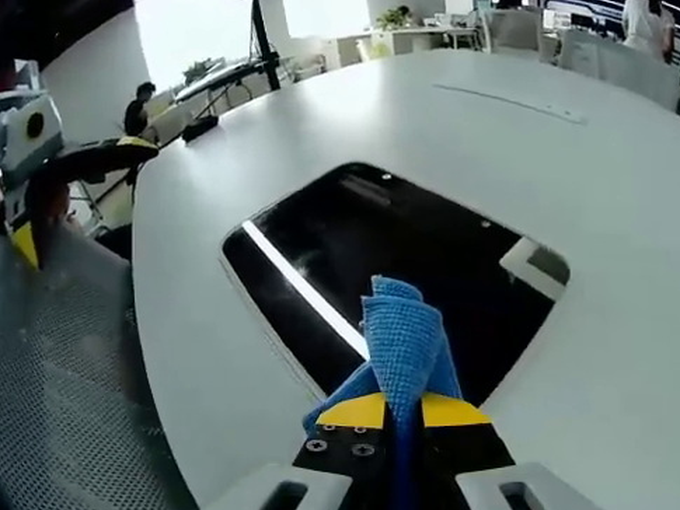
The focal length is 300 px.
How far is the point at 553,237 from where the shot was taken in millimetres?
168

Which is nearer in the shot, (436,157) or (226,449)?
(226,449)

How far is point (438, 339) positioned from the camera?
10.5cm

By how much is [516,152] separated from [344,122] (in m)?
0.244

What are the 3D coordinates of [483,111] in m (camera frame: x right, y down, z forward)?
(0.200, -0.214, 0.357)

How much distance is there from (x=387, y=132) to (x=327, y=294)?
249 mm

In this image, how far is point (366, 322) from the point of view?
0.113 meters

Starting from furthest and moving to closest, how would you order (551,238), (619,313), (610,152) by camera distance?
(610,152)
(551,238)
(619,313)

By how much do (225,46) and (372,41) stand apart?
2028mm

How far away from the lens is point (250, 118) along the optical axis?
56.7cm

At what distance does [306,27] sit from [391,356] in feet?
17.064

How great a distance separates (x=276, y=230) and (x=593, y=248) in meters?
0.244

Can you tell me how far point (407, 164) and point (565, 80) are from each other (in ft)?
2.229

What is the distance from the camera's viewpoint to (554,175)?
0.217 metres

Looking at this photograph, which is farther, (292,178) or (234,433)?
(292,178)

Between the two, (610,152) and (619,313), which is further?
(610,152)

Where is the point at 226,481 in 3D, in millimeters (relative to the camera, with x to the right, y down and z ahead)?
(-65, 116, 113)

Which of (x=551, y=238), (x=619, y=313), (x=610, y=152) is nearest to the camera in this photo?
(x=619, y=313)

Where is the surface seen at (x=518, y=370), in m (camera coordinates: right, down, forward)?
(0.084, 0.056, 0.115)

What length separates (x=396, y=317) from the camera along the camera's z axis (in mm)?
107

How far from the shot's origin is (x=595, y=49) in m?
0.512

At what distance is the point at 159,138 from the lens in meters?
2.345

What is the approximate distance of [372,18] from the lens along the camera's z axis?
3722 mm
